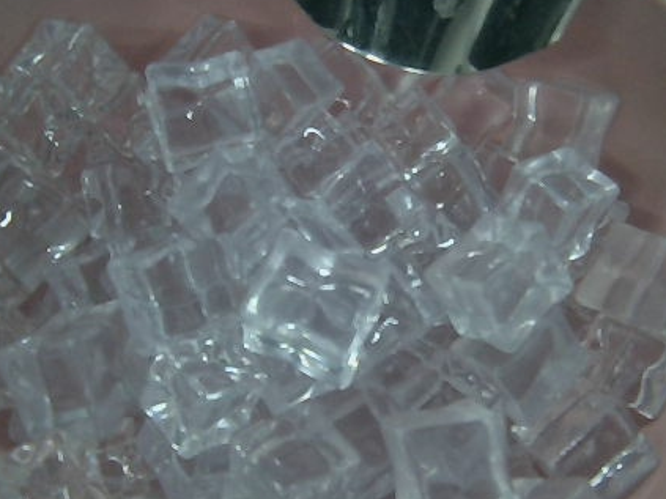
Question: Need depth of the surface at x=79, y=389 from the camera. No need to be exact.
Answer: 156mm

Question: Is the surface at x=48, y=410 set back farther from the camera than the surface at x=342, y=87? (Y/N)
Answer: N

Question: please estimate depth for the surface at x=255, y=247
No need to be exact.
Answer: 174mm

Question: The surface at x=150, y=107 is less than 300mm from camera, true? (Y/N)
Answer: Y

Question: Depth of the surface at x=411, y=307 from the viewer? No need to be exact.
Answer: 172mm

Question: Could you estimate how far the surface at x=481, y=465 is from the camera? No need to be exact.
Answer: 156mm

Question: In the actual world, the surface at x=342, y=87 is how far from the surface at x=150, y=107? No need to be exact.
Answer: 53mm

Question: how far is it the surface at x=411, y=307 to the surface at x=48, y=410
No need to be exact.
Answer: 83mm

